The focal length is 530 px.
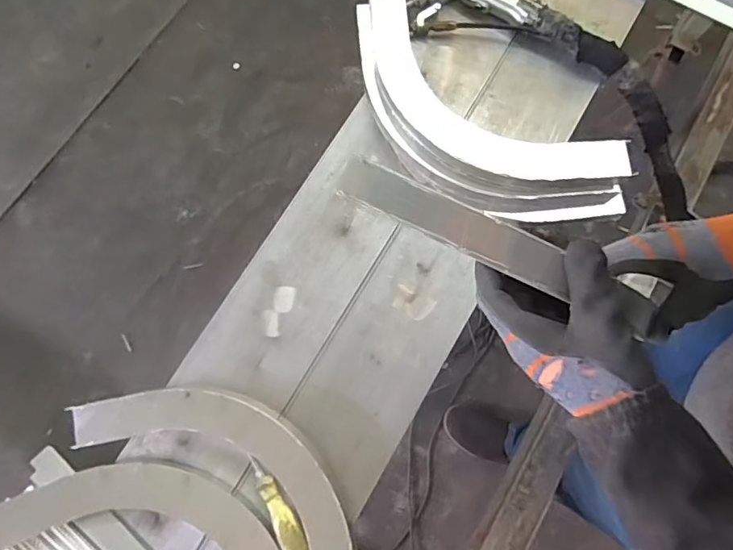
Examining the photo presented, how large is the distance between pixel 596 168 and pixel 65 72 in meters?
1.50

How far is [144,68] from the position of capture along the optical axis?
149.4cm

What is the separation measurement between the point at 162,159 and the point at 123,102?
209 mm

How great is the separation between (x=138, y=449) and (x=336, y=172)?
17.78 inches

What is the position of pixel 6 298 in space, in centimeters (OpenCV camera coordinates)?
(-91.4, 5.8, 135.7)

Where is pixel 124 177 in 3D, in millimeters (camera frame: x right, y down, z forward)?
(-651, -264, 1415)

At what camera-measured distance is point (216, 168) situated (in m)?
1.44

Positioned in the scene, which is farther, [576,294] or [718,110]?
[718,110]

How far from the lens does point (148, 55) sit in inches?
58.90

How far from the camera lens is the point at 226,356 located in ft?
2.35

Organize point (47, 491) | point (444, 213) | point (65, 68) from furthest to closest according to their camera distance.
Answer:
1. point (65, 68)
2. point (47, 491)
3. point (444, 213)

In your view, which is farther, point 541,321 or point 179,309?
point 179,309

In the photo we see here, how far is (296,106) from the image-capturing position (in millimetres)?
1454

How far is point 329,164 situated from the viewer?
2.497 ft

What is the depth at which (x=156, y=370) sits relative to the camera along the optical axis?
135.6 centimetres

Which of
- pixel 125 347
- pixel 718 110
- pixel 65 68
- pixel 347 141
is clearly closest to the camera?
pixel 347 141

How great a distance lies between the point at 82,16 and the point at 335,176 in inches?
46.71

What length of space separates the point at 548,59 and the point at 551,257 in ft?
1.83

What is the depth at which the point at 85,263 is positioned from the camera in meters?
1.37

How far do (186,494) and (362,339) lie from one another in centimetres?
28.3

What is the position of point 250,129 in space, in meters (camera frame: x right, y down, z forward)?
(-0.323, -0.406, 1.449)

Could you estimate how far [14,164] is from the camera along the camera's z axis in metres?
1.44

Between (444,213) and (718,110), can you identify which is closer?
(444,213)
